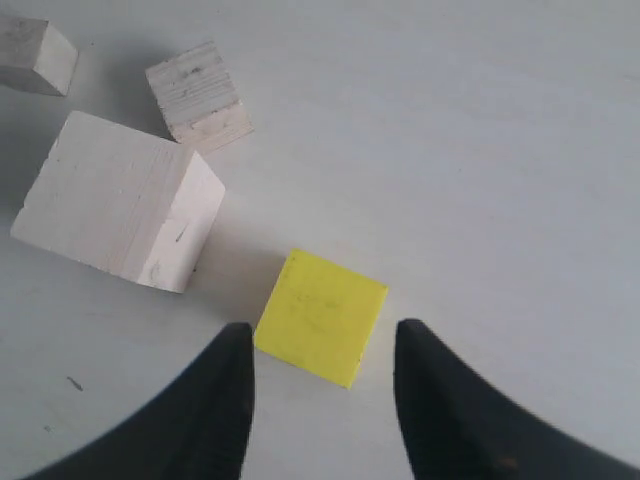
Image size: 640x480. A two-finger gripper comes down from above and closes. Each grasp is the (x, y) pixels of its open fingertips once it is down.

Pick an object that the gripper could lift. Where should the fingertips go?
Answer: [[262, 290], [385, 344]]

